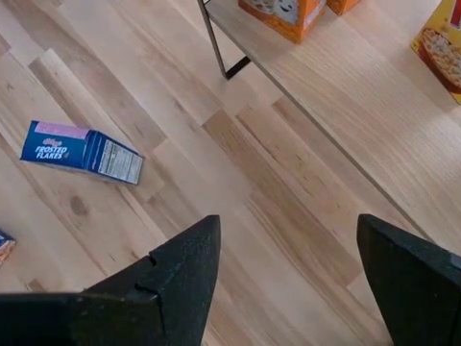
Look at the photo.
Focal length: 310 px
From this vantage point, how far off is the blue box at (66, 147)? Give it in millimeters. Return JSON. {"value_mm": 305}
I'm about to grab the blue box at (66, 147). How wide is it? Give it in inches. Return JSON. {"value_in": 1.7}
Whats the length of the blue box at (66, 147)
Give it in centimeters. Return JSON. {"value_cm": 13.1}
